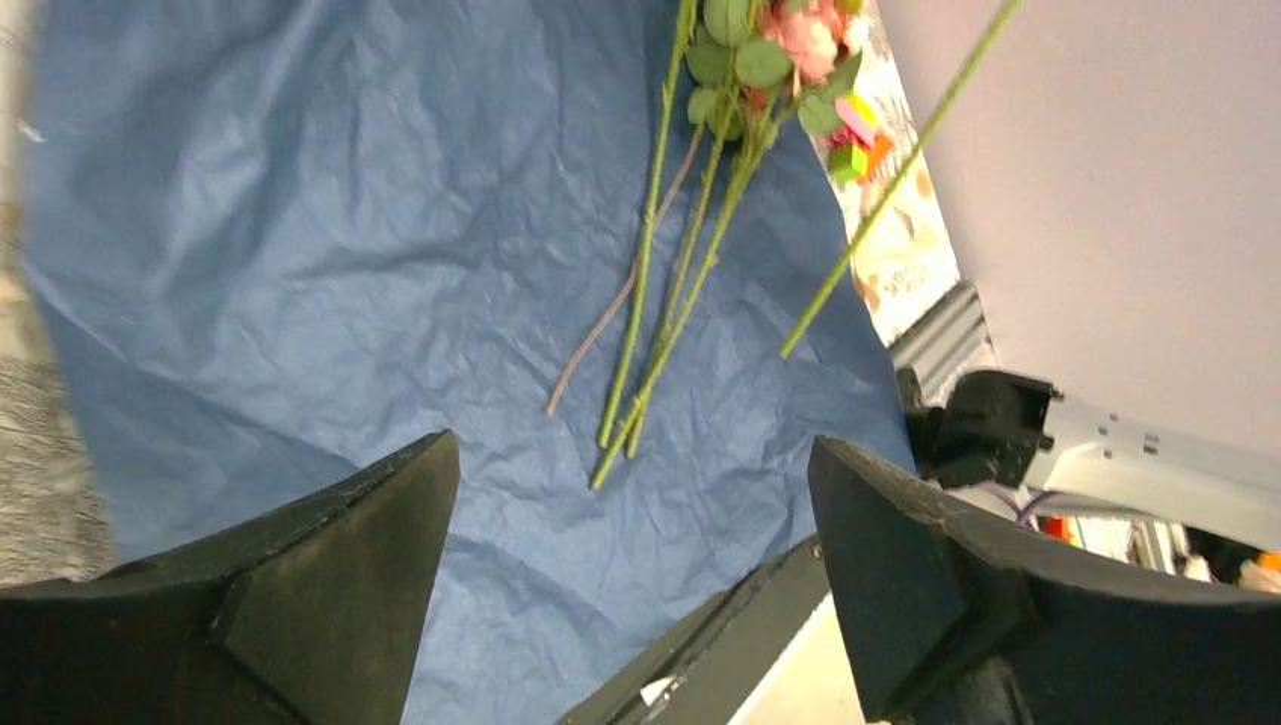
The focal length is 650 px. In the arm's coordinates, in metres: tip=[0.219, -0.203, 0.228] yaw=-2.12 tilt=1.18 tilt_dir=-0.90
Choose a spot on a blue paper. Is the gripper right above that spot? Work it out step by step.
Blue paper: pixel (336, 188)
Where the gripper would land: (351, 466)
Gap right in the image ~ -0.022 m
Gap up in the image ~ 0.131 m
Image right, in the arm's axes = (cos(yaw), sin(yaw)) = (cos(-2.12), sin(-2.12)) = (-0.522, -0.853)
Image up, in the arm's axes = (-sin(yaw), cos(yaw)) = (0.853, -0.522)
Move = gap right * image right + gap up * image up = -0.022 * (-0.522, -0.853) + 0.131 * (0.853, -0.522) = (0.123, -0.050) m
Goal = tip + move = (0.219, -0.203) + (0.123, -0.050) = (0.342, -0.253) m
Distance to move = sqrt(0.123**2 + (-0.050)**2) = 0.133 m
Lined up (within 0.02 m)? 0.133 >= 0.02, so no
